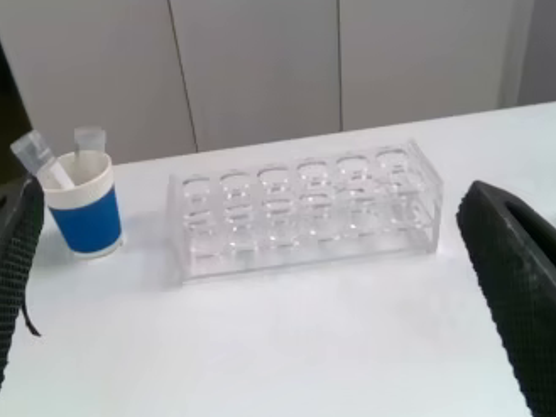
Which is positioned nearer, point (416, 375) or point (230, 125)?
point (416, 375)

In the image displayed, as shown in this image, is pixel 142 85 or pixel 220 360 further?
pixel 142 85

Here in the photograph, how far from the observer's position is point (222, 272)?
510 mm

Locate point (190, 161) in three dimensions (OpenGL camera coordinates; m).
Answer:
(-0.112, 0.060, -0.685)

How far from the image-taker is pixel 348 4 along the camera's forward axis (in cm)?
130.7

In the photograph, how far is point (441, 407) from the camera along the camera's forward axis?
386 millimetres

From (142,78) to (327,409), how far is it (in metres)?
1.084

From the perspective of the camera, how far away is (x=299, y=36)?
53.65 inches

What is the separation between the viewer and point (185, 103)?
4.608 ft

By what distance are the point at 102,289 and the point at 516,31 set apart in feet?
3.237

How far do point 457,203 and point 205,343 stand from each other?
0.951ft

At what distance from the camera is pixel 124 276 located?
1.700 feet

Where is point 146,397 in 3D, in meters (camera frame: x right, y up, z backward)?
(-0.101, -0.144, -0.404)

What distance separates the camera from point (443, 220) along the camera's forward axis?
0.548 m

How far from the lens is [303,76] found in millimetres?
1424

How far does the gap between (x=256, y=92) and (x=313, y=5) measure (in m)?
0.250

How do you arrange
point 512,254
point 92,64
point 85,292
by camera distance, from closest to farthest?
point 512,254
point 85,292
point 92,64

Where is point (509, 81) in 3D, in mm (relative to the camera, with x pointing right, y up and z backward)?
(467, 259, -1196)

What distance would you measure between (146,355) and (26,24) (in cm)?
92.7

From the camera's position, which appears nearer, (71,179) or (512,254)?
(512,254)

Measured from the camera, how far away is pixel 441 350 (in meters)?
0.424

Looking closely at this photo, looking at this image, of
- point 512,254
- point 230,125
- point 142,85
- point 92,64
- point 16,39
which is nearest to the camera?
point 512,254

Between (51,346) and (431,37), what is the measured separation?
106.0 centimetres
